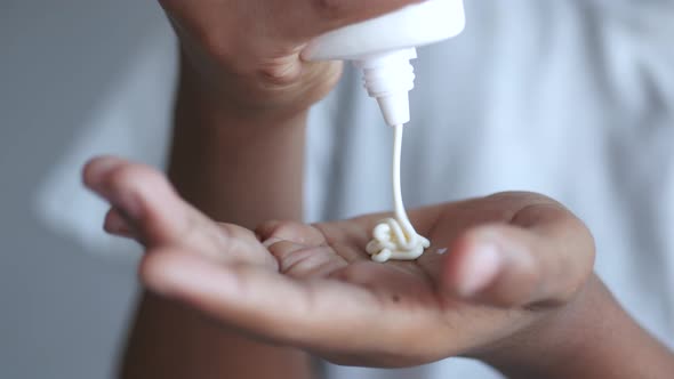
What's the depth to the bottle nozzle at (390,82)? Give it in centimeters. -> ~36.8 centimeters
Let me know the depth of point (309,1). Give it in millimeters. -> ~358 millimeters
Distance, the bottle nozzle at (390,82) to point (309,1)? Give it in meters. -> ~0.039 meters
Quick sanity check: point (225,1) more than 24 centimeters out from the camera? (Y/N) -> Y
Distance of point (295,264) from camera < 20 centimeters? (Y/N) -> N
